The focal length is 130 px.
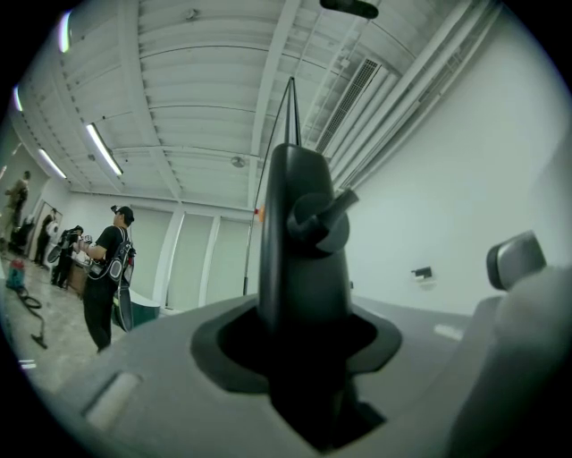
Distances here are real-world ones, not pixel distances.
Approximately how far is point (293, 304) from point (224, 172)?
2.429 meters

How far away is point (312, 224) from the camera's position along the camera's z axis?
2.54 inches

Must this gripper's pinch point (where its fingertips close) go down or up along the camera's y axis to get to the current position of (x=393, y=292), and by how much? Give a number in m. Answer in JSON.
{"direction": "down", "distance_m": 0.603}

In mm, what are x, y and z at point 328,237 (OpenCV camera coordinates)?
(19, 5, 66)

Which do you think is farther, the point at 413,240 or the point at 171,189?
the point at 171,189

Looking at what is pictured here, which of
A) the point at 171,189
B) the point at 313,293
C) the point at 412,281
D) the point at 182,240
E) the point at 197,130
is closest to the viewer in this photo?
the point at 313,293

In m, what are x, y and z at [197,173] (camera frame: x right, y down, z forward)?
(-1.606, -0.944, 1.963)

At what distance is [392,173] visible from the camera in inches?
51.21

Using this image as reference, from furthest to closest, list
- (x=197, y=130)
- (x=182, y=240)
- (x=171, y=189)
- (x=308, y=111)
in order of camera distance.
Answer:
(x=182, y=240) > (x=171, y=189) > (x=197, y=130) > (x=308, y=111)

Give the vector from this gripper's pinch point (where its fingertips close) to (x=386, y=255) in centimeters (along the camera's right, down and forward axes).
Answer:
(104.1, 25.2, 117.6)

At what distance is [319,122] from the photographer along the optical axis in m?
1.316

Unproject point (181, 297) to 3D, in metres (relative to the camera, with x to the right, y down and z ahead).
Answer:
(-1.977, 1.266, 1.885)

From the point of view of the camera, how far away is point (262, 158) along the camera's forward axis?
1.582 m

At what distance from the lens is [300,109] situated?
118.4 cm

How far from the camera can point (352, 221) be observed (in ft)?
6.290

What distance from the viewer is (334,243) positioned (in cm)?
6.6

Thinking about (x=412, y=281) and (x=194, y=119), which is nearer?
(x=412, y=281)

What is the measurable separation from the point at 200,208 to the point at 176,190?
617 millimetres

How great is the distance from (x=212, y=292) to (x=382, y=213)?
9.501 ft

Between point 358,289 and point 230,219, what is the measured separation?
2.690 metres

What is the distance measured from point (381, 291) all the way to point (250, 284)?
6.635ft

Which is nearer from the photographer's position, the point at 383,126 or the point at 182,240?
the point at 383,126

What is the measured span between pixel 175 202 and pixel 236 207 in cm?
143.6

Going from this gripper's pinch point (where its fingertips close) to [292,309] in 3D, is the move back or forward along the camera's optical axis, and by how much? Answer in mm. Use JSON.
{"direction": "back", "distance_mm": 50}

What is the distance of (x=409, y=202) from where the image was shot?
1.087 metres

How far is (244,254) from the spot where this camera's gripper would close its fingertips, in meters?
2.647

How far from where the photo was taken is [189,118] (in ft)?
3.672
